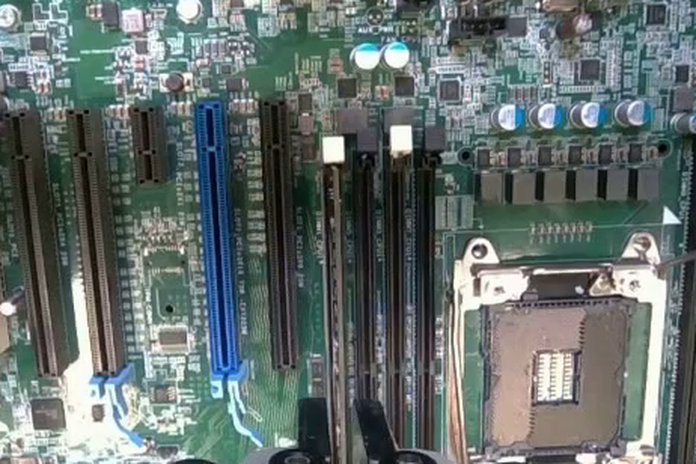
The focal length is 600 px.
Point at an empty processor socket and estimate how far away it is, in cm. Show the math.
Location: (556, 374)
Edge pixels: (461, 356), (662, 356)
Size in the image = 662 - 461 = 201 px
True size ≈ 7.2 cm
Distance = focal length × true size / size in the image = 600 × 7.2 / 201 = 21.5 cm
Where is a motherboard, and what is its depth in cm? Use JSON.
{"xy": [178, 293], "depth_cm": 20.7}
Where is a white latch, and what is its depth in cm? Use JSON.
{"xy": [335, 149], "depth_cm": 18.0}
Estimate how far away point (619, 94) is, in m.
0.19
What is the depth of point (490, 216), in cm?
20.1
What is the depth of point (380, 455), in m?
0.12
